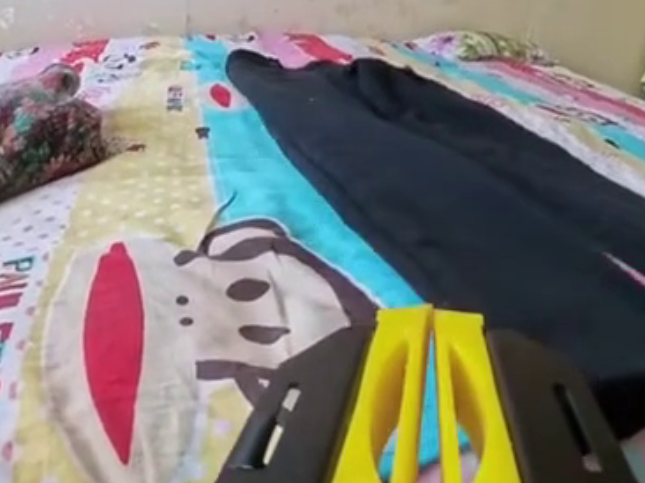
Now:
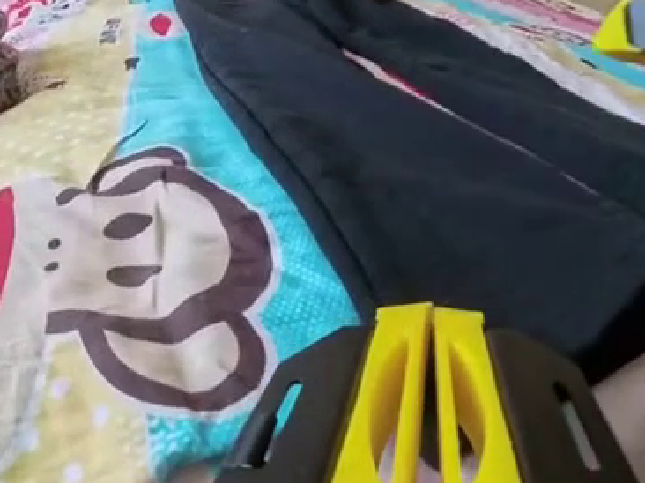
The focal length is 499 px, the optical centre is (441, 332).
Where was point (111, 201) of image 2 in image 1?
[227, 266]
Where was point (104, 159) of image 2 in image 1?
[208, 225]
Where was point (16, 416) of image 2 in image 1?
[180, 450]
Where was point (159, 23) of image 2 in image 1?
[219, 94]
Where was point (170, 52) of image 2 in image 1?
[236, 124]
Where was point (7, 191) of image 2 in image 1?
[119, 246]
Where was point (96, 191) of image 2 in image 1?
[208, 254]
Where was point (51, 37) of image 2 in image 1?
[118, 98]
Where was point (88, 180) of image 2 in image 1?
[198, 244]
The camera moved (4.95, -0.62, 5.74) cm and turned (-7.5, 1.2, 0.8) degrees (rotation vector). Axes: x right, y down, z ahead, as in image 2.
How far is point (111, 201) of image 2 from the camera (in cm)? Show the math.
Same point in image 1: (227, 266)
Lens distortion: too large to triangulate
Depth ≈ 27.7 cm
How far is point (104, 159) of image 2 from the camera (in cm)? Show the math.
Same point in image 1: (208, 225)
Lens distortion: too large to triangulate
Depth ≈ 31.6 cm
